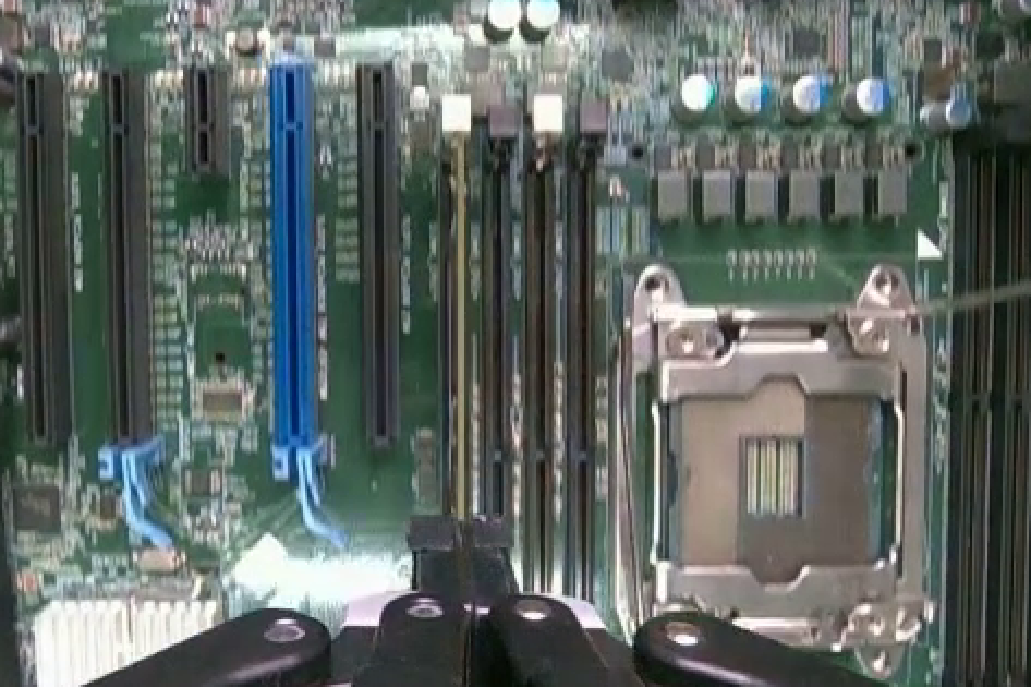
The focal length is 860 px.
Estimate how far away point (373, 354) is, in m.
0.209
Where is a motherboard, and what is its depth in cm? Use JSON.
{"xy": [467, 203], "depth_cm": 20.9}
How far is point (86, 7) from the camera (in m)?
0.211
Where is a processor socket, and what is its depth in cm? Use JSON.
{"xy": [790, 465], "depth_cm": 20.9}
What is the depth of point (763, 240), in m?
0.209
